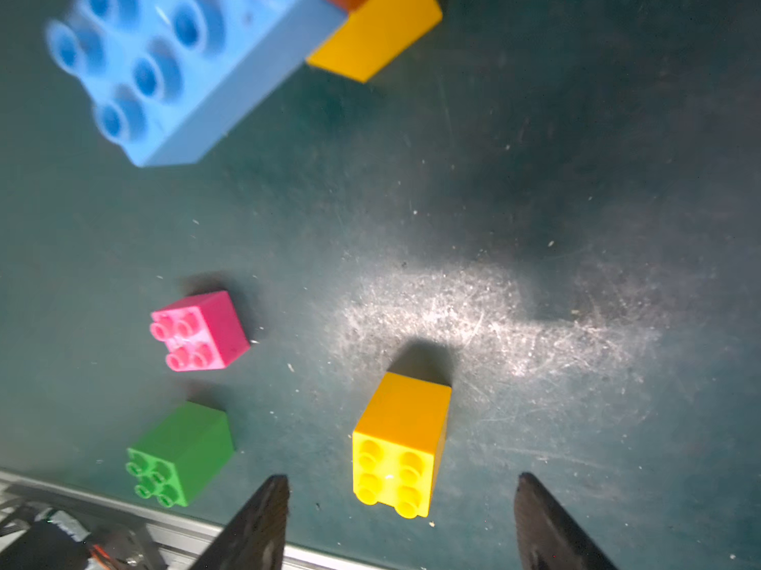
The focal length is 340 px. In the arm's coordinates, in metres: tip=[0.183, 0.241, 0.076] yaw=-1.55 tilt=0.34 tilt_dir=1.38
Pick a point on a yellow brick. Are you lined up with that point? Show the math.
Yellow brick: pixel (399, 433)
Spot straight below the gripper: (440, 365)
Gap right in the image ≈ -0.008 m
Gap up in the image ≈ -0.010 m
Image right, in the arm's axes = (cos(yaw), sin(yaw)) = (cos(-1.55), sin(-1.55)) = (0.021, -1.000)
Image up, in the arm's axes = (-sin(yaw), cos(yaw)) = (1.000, 0.021)
Move = gap right × image right + gap up × image up = -0.008 × (0.021, -1.000) + (-0.010) × (1.000, 0.021) = (-0.010, 0.008) m
Target = tip + move = (0.183, 0.241) + (-0.010, 0.008) = (0.173, 0.249) m
Distance to move = √((-0.010)² + 0.008²) = 0.013 m
Lined up (within 0.02 m)? 0.013 < 0.02, so yes
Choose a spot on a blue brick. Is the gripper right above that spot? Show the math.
Blue brick: pixel (177, 65)
Spot straight below the gripper: (440, 365)
Gap right in the image ≈ -0.053 m
Gap up in the image ≈ 0.099 m
Image right, in the arm's axes = (cos(yaw), sin(yaw)) = (cos(-1.55), sin(-1.55)) = (0.021, -1.000)
Image up, in the arm's axes = (-sin(yaw), cos(yaw)) = (1.000, 0.021)
Move = gap right × image right + gap up × image up = -0.053 × (0.021, -1.000) + 0.099 × (1.000, 0.021) = (0.098, 0.055) m
Target = tip + move = (0.183, 0.241) + (0.098, 0.055) = (0.281, 0.296) m
Distance to move = √(0.098² + 0.055²) = 0.112 m
Lined up (within 0.02 m)? 0.112 ≥ 0.02, so no
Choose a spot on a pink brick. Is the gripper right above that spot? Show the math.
Pink brick: pixel (197, 326)
Spot straight below the gripper: (440, 365)
Gap right in the image ≈ -0.112 m
Gap up in the image ≈ 0.010 m
Image right, in the arm's axes = (cos(yaw), sin(yaw)) = (cos(-1.55), sin(-1.55)) = (0.021, -1.000)
Image up, in the arm's axes = (-sin(yaw), cos(yaw)) = (1.000, 0.021)
Move = gap right × image right + gap up × image up = -0.112 × (0.021, -1.000) + 0.010 × (1.000, 0.021) = (0.008, 0.112) m
Target = tip + move = (0.183, 0.241) + (0.008, 0.112) = (0.191, 0.353) m
Distance to move = √(0.008² + 0.112²) = 0.112 m
Lined up (within 0.02 m)? 0.112 ≥ 0.02, so no
